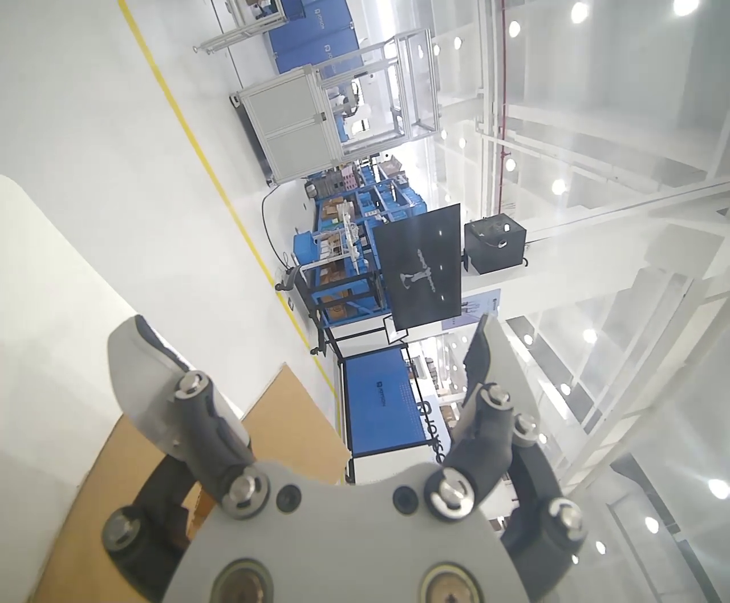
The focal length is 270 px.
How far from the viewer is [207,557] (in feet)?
0.17

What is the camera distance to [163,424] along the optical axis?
0.08 metres

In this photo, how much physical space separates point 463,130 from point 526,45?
1598 millimetres

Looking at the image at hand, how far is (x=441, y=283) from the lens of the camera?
2.88 m

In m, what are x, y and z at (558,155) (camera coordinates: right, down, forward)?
(3.270, -2.353, 4.065)

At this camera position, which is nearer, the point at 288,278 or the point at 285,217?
the point at 288,278

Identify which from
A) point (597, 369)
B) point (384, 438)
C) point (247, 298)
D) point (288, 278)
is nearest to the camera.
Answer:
point (247, 298)

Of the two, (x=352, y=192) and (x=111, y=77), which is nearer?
(x=111, y=77)

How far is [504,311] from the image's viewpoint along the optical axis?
3898 millimetres

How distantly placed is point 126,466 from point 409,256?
265.1 centimetres

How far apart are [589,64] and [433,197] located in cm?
327.5

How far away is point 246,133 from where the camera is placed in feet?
9.35

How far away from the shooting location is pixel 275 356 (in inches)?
88.58

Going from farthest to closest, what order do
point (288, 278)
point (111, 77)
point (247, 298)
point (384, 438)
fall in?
point (384, 438)
point (288, 278)
point (247, 298)
point (111, 77)

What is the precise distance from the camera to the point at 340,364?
4.20m

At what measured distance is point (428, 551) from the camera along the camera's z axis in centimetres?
5.1

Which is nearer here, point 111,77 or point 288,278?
point 111,77

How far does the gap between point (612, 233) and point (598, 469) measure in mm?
4132

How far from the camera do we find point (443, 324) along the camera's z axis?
3.85 meters

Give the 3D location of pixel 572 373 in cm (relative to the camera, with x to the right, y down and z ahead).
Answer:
(400.9, 119.3, 471.1)

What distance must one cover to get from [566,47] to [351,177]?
3984 mm

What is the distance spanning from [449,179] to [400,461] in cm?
564.5

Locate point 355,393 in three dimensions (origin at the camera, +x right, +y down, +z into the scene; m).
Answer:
(0.092, 1.201, 3.783)
